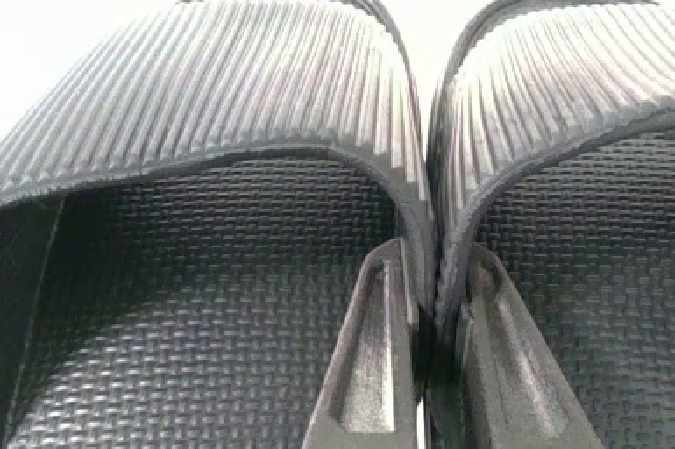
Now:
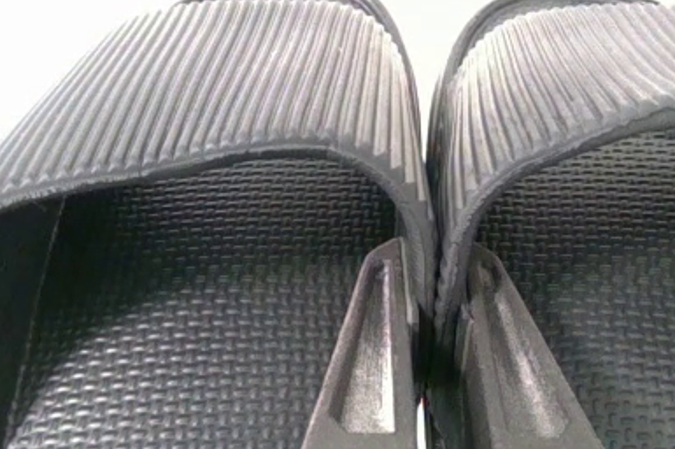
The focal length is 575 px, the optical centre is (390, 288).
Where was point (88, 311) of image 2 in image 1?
moved
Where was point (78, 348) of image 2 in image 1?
moved
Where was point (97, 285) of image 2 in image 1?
moved
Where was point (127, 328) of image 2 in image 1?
moved
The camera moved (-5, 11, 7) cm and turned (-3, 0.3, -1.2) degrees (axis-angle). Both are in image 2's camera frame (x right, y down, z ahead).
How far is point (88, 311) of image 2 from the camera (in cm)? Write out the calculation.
In image 1: it moved, so can't triangulate
Depth by eye: about 12.7 cm
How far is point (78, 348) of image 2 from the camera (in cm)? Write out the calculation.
In image 1: it moved, so can't triangulate
Depth by eye: about 12.3 cm
